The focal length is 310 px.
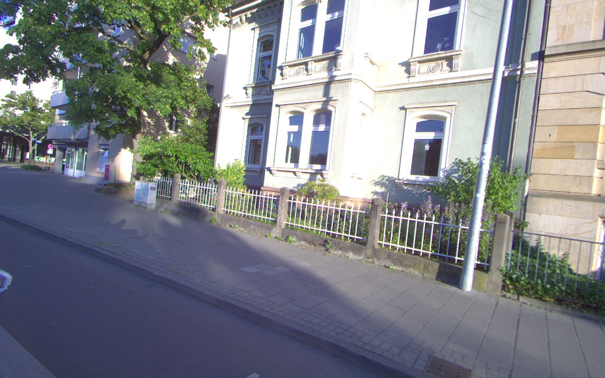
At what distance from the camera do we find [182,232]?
7996mm

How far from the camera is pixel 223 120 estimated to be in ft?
51.0

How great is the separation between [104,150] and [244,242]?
756 inches

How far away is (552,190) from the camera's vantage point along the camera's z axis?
7.77 meters

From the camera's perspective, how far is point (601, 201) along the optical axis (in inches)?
283

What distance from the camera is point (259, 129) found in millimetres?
17159

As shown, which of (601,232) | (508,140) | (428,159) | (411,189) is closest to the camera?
(601,232)

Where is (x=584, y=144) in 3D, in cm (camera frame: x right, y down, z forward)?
(672, -122, 746)

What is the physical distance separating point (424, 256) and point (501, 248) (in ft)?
5.00

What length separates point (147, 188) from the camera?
38.9 feet

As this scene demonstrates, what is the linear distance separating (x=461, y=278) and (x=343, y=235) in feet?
8.25

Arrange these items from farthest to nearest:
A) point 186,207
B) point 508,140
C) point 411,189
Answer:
point 186,207, point 411,189, point 508,140

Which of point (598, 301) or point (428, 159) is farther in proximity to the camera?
point (428, 159)

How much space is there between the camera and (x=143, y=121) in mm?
19947

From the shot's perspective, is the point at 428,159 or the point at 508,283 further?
the point at 428,159

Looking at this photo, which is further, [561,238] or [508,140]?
[508,140]

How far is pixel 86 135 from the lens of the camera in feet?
73.5

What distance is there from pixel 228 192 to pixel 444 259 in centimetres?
633

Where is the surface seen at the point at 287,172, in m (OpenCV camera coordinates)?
(-0.60, -0.88, 11.27)

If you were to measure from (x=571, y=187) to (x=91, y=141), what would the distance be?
26.4 m

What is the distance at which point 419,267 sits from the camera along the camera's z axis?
598 centimetres

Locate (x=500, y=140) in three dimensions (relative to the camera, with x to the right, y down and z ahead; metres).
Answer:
(5.36, -1.49, 8.48)

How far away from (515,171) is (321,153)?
9763 millimetres
